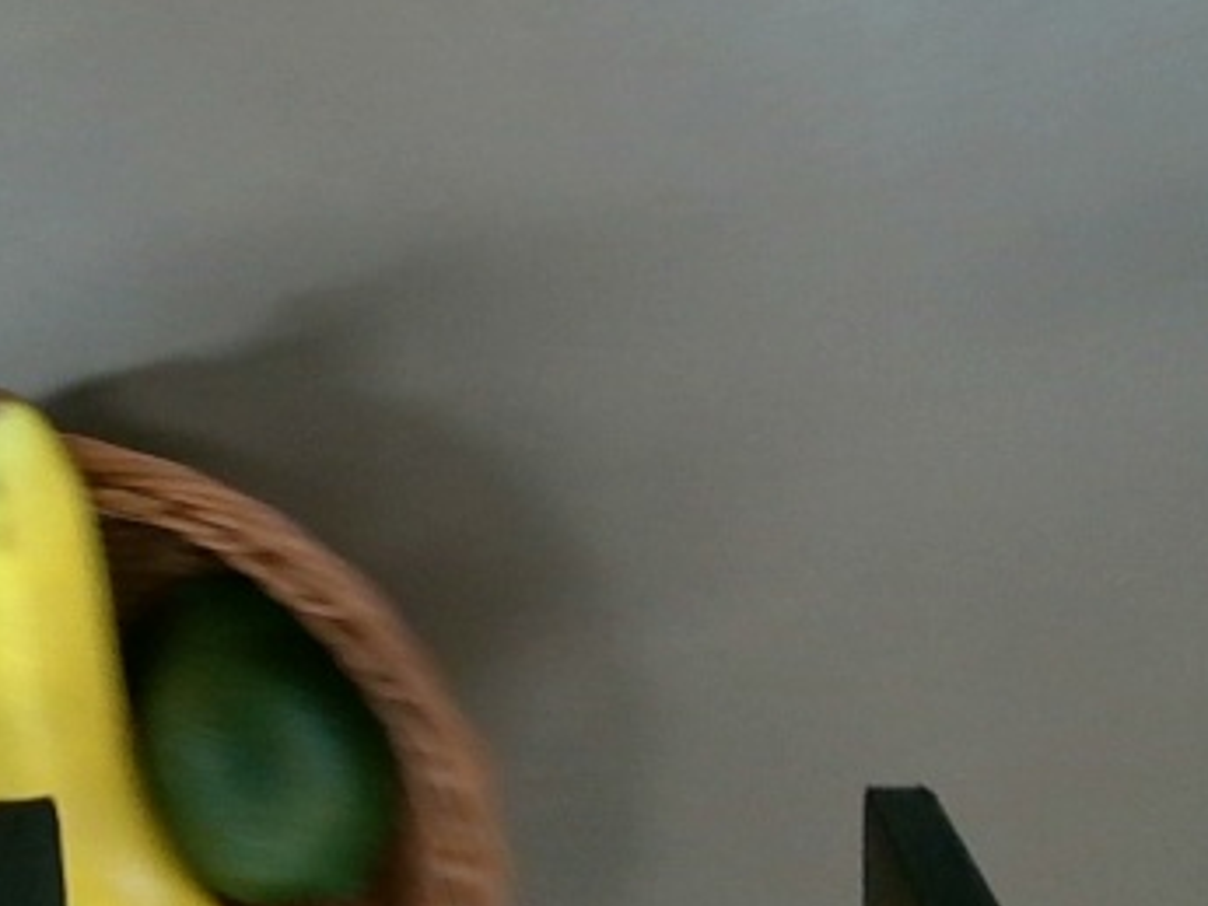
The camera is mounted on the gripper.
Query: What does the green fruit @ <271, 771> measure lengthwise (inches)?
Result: It's about 3.7 in long.
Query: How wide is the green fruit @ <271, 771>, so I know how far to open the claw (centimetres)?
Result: Looks like 5.9 cm.
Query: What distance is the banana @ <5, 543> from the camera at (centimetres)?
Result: The camera is 30.6 cm from the banana @ <5, 543>.
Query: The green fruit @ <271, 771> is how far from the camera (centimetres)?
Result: It's 34.8 cm away.
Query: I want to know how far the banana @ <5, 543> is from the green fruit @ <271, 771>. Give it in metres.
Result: Looks like 0.093 m.
